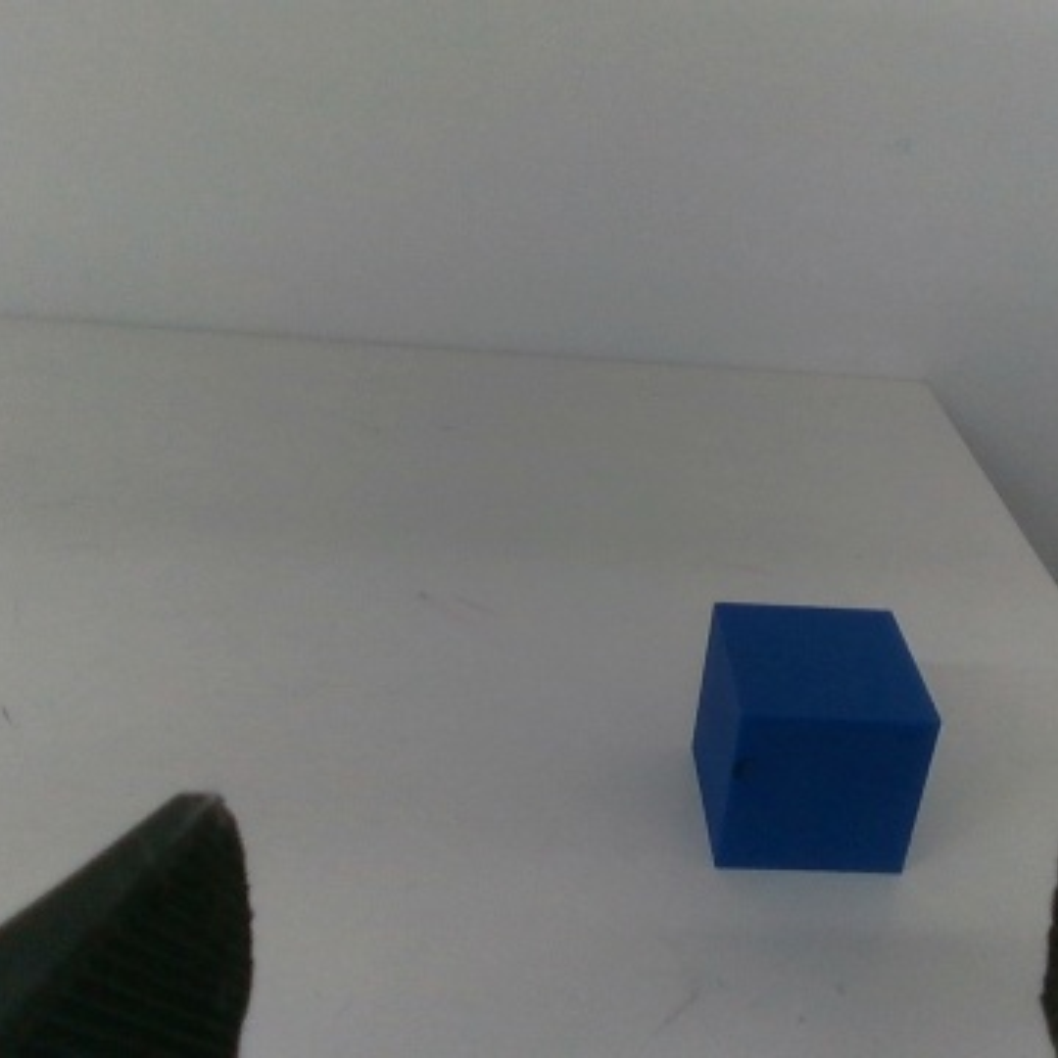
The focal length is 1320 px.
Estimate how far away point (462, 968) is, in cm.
30.5
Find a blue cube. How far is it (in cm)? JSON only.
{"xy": [815, 733], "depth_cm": 32.1}
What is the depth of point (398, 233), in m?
0.607
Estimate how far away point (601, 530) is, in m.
0.495
